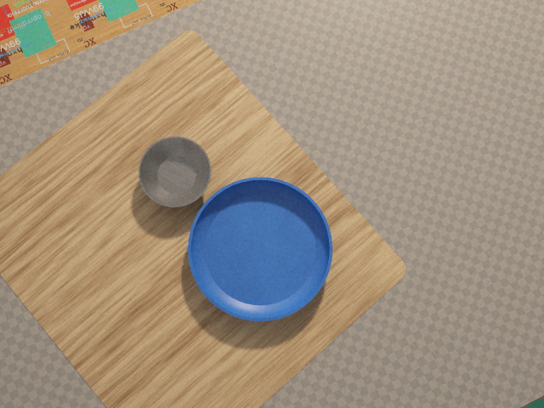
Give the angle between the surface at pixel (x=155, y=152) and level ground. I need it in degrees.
46 degrees

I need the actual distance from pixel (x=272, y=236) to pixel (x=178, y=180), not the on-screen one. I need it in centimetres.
12.9 cm

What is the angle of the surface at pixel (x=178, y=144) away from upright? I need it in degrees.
44 degrees

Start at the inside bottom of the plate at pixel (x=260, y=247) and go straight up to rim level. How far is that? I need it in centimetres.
1.6 cm

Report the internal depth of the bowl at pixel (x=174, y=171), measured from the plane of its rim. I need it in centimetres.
1.8 cm

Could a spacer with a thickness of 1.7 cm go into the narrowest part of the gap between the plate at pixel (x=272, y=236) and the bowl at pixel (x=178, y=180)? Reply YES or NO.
NO

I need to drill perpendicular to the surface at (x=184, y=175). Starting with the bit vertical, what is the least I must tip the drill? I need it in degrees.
0 degrees

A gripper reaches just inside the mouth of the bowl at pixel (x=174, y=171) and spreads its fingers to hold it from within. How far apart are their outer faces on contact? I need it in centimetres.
8.0 cm

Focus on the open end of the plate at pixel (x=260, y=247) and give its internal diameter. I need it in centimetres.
15.8 cm

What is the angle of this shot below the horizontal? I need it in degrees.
80 degrees

